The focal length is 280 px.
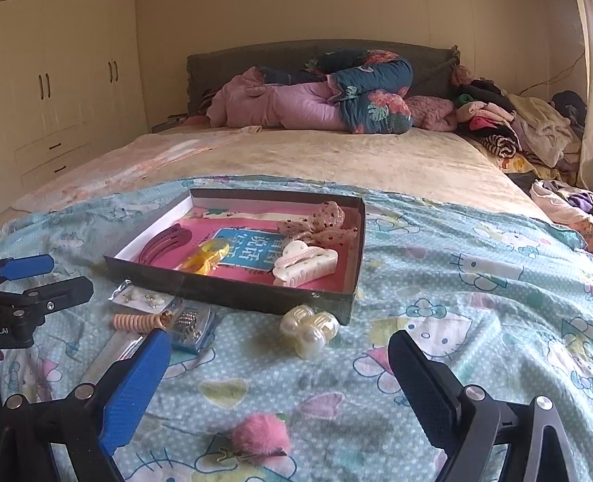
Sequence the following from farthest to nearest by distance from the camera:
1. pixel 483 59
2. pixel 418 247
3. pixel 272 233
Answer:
1. pixel 483 59
2. pixel 272 233
3. pixel 418 247

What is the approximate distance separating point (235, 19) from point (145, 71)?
1.149 m

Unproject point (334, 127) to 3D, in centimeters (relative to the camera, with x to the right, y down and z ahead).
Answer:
(17.7, -51.5, 121.1)

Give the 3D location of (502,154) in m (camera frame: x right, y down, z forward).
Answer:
(1.117, -0.478, 1.182)

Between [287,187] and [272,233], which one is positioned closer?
[272,233]

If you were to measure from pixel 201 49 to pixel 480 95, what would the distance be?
90.36 inches

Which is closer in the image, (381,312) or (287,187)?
(381,312)

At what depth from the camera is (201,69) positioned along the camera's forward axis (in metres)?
1.991

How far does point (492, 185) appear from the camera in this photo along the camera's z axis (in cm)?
63.9

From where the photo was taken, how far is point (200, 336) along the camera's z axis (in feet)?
0.742

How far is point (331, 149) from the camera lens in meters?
0.875

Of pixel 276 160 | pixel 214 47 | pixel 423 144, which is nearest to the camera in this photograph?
pixel 276 160

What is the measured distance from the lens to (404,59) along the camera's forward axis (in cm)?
117.5

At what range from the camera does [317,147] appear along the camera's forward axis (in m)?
0.913

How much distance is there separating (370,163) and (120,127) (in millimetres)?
2630

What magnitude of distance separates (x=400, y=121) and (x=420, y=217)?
2.957 ft

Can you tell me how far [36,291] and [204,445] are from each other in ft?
0.503

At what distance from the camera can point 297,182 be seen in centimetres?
57.5

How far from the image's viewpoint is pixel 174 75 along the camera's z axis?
224.7 centimetres

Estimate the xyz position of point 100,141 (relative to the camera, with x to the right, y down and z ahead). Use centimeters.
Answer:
(-180.1, -95.8, 205.8)

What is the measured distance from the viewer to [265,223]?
43.3 cm

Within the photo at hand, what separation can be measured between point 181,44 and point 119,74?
0.688 metres

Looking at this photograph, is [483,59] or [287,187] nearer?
[287,187]
